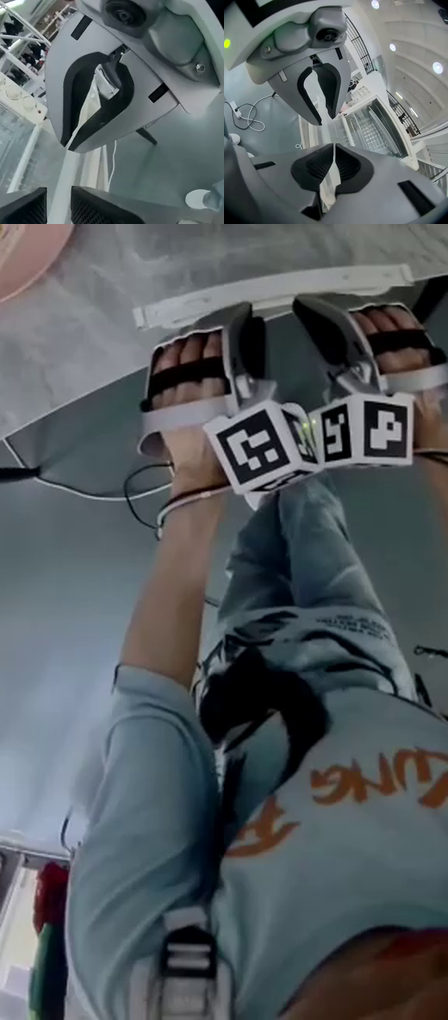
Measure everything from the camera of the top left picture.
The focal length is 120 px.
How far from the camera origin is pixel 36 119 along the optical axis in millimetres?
331

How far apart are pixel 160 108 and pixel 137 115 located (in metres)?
0.021

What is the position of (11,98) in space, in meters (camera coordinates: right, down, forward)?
(-0.276, -0.047, 0.269)

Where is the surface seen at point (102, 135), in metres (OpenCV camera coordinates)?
(-0.009, 0.022, 0.117)

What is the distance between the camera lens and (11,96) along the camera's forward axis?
0.885 feet

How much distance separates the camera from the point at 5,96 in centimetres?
25.4

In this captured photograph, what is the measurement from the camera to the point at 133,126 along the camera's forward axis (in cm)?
11.5

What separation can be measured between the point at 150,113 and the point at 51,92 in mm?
90

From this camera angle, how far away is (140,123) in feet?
0.378

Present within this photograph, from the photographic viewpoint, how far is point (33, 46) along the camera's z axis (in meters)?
1.333

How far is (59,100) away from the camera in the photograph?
10.6 cm

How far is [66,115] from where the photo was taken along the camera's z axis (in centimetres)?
11.2

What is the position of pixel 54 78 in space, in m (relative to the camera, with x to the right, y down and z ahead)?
(-0.049, -0.032, 0.100)

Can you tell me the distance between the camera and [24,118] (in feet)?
0.997
